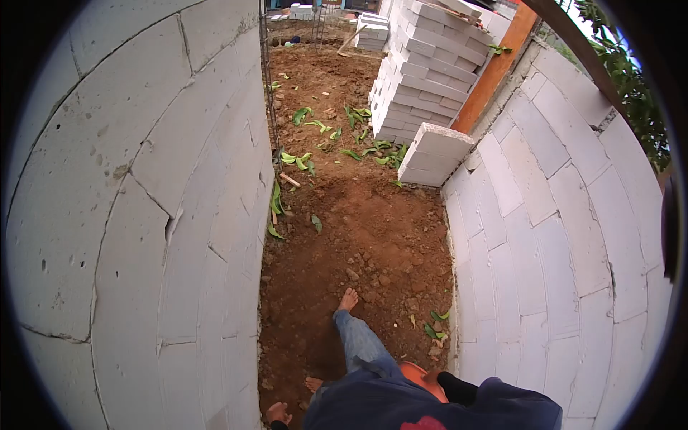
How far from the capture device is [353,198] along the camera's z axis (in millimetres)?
1622

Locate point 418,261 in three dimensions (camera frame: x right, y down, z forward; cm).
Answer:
(52.0, 23.0, 143.3)

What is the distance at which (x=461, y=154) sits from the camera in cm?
132.4

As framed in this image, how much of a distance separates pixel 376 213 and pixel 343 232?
279 millimetres

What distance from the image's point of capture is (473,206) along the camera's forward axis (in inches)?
50.39

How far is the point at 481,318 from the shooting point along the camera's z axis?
1050 mm

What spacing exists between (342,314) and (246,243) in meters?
0.607

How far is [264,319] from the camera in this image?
45.53 inches

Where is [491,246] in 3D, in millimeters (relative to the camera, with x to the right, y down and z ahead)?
(893, 112, 1089)

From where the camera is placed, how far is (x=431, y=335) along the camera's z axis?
50.74 inches

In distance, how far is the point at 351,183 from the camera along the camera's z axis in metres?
1.644

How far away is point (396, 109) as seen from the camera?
146.3cm

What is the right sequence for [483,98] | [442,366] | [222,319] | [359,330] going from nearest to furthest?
1. [222,319]
2. [359,330]
3. [483,98]
4. [442,366]

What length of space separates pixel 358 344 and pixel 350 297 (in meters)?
0.560

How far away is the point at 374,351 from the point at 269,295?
2.634 ft

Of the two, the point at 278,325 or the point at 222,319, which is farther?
the point at 278,325

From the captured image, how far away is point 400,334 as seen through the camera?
1.278m

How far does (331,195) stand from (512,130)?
1.292 m

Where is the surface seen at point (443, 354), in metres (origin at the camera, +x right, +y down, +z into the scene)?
(0.701, 0.879, 1.226)

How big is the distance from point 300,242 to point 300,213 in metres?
0.203

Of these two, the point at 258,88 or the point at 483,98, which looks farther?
the point at 483,98

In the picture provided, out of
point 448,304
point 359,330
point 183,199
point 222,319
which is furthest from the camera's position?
point 448,304
